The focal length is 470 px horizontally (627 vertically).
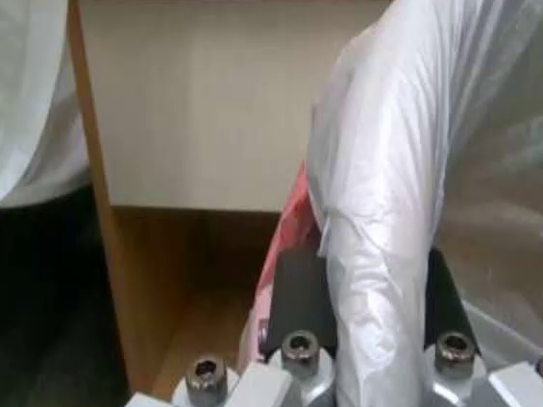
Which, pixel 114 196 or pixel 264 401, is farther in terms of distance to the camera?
pixel 114 196

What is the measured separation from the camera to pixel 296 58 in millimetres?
398

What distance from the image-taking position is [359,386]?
0.311ft

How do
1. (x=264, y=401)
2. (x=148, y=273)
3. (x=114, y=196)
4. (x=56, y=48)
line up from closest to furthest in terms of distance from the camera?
(x=264, y=401) → (x=56, y=48) → (x=114, y=196) → (x=148, y=273)

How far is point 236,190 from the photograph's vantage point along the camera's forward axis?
45.4 cm

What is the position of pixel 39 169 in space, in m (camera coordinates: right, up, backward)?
(-0.219, 0.024, -0.465)

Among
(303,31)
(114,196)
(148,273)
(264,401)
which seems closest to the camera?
(264,401)

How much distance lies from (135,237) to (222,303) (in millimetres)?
229

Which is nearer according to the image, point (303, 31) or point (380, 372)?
point (380, 372)

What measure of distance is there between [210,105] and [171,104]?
36 mm

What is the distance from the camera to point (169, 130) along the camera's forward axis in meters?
0.443

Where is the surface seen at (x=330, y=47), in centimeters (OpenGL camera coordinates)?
(4.9, 9.7, -39.0)

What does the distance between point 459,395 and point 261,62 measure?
0.338 metres

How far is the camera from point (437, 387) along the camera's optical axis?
0.309 ft

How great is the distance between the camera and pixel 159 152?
17.86 inches

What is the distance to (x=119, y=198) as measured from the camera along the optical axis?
481 mm

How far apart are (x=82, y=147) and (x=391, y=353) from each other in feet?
1.573

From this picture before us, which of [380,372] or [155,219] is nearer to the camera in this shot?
[380,372]

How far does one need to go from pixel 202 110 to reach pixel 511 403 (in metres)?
0.380

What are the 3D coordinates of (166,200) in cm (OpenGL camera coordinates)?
(-10.2, 0.3, -47.3)

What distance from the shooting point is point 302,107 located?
413 millimetres

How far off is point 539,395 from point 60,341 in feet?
2.615

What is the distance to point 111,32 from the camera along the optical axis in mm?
417
